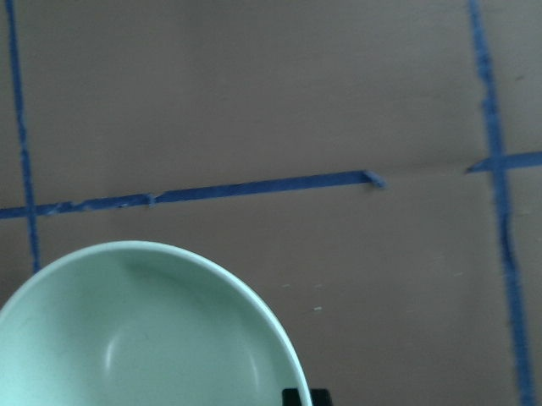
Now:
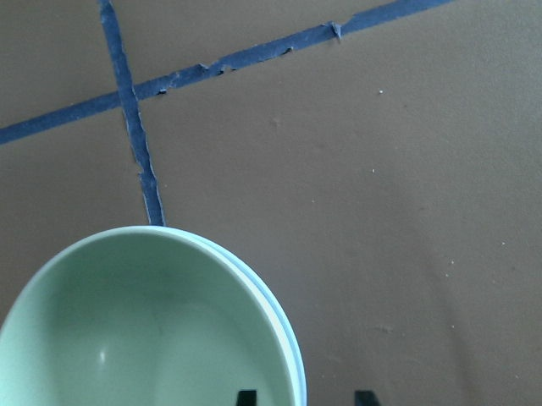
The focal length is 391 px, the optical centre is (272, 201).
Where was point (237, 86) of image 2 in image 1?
[90, 221]
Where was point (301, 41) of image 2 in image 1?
[131, 201]
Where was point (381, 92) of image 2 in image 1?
hidden
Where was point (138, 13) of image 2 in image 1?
[42, 159]
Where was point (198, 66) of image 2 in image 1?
[70, 202]
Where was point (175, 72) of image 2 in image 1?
[58, 203]
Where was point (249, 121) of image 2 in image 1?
[94, 245]
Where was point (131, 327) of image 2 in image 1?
out of view
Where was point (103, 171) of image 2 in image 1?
[13, 255]
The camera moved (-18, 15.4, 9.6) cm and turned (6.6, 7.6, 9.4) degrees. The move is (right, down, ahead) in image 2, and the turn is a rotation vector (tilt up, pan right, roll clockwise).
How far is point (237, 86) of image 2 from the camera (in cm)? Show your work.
Match in image 1: (90, 221)
Lens distortion: small
Corrected for the turn = (90, 221) rotated by (-6.6, -7.6, -9.4) degrees = (29, 307)
Parallax in y = 307 − 86 = 221 px
Pixels from centre = 307 − 201 = 106 px
Depth = (focal length × move down − pixels from centre × move ahead) / parallax = (391 × 15.4 − 106 × 9.6) / 221 = (6021.4 − 1017.6) / 221 = 5003.8 / 221 = 22.6 cm
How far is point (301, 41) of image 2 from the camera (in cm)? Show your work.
Match in image 1: (131, 201)
Lens distortion: small
Corrected for the turn = (131, 201) rotated by (-6.6, -7.6, -9.4) degrees = (73, 277)
Parallax in y = 277 − 41 = 236 px
Pixels from centre = 277 − 201 = 76 px
Depth = (focal length × move down − pixels from centre × move ahead) / parallax = (391 × 15.4 − 76 × 9.6) / 236 = (6021.4 − 729.6) / 236 = 5291.8 / 236 = 22.4 cm
